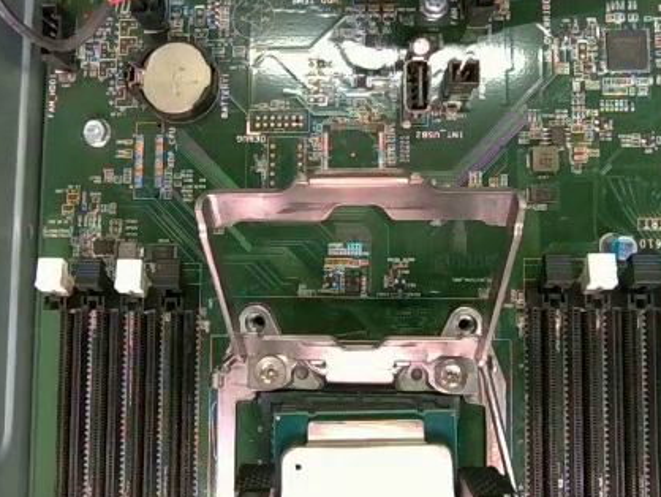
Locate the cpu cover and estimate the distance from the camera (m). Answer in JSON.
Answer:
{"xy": [362, 201], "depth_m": 0.169}

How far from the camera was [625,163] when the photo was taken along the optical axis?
167 mm

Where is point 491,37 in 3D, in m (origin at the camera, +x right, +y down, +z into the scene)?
(0.044, -0.058, 0.170)

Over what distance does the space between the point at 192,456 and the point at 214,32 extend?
0.12 m

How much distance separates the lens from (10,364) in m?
0.17

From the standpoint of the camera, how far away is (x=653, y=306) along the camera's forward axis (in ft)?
0.51

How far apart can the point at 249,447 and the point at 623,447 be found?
0.317 ft

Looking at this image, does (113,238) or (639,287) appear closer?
(639,287)

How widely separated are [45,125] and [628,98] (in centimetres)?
16.2

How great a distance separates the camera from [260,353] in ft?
0.54

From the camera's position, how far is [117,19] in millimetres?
176

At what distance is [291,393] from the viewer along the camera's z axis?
0.16 m

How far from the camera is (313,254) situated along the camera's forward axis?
170mm

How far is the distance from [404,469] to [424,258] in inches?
2.11

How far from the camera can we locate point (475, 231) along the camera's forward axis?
0.552 feet

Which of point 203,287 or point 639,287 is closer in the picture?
point 639,287

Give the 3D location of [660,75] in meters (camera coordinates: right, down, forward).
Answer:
(0.089, -0.047, 0.167)
